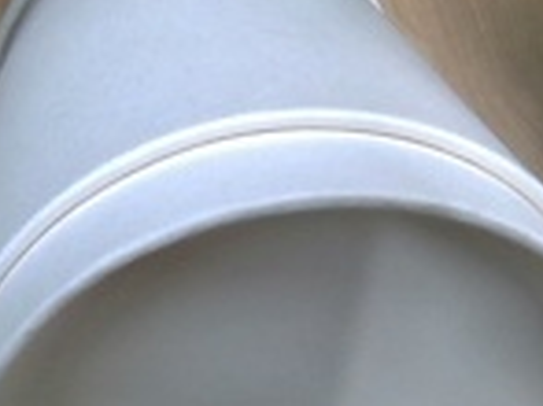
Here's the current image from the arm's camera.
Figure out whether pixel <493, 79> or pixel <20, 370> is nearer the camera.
Pixel <20, 370>
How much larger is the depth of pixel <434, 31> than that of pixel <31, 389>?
8.2 inches
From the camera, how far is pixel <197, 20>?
3.3 inches
